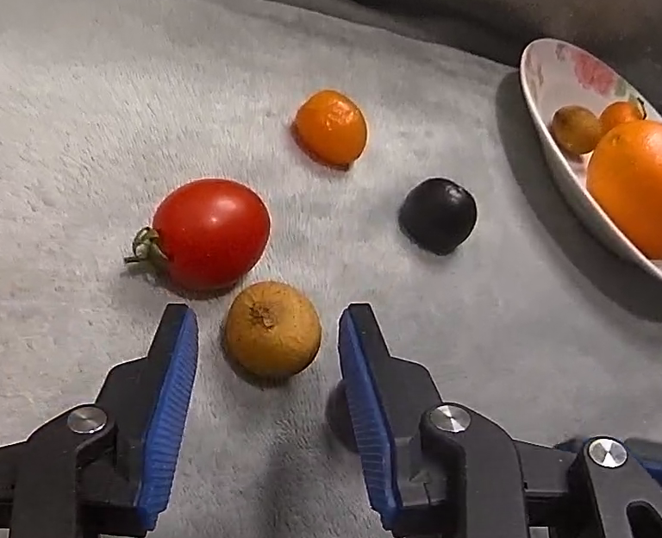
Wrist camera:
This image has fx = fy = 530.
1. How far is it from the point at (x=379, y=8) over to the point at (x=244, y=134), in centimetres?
~14.3 cm
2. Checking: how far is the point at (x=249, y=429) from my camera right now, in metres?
~0.138 m
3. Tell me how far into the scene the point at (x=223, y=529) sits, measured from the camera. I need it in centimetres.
~12.1 cm
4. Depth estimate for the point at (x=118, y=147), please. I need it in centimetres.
~16.1 cm
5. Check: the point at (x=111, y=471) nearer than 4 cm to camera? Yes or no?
no
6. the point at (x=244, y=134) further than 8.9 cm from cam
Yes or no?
yes
